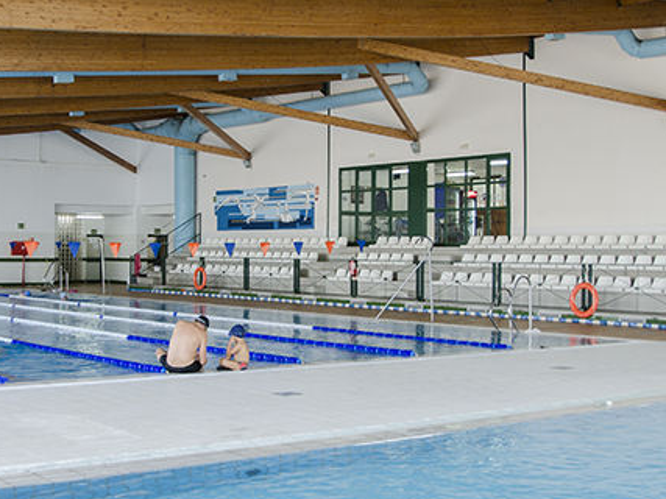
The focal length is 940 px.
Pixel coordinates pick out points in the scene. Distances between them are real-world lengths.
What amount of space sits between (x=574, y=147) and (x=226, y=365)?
1066 centimetres

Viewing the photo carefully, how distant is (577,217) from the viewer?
17306 millimetres

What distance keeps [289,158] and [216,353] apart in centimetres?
1305

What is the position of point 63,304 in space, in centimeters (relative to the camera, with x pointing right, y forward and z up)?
(-545, 1898, -113)

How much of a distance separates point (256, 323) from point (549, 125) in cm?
708

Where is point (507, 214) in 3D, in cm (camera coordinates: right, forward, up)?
(344, 1869, 68)

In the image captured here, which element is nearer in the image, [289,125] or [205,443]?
[205,443]

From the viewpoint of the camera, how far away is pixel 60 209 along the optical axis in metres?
28.3

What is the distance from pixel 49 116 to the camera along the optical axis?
22666 millimetres

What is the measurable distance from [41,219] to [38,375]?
19270 mm

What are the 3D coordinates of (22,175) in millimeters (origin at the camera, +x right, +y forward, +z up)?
(-9021, 27532, 2136)

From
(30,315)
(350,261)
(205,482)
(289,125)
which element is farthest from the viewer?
(289,125)

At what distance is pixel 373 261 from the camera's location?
65.7 feet

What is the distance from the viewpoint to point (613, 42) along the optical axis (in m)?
16.8

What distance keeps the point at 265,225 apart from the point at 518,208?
805 centimetres

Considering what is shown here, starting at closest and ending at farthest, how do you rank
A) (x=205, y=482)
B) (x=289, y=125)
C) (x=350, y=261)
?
1. (x=205, y=482)
2. (x=350, y=261)
3. (x=289, y=125)

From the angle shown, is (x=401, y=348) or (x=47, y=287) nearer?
(x=401, y=348)

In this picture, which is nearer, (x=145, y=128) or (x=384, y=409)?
(x=384, y=409)

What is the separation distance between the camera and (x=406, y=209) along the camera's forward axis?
20896mm

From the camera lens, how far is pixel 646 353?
10.1 m

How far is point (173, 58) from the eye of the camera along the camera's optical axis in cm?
1360

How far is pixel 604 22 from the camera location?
14.8m

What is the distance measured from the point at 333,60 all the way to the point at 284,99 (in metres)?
9.26
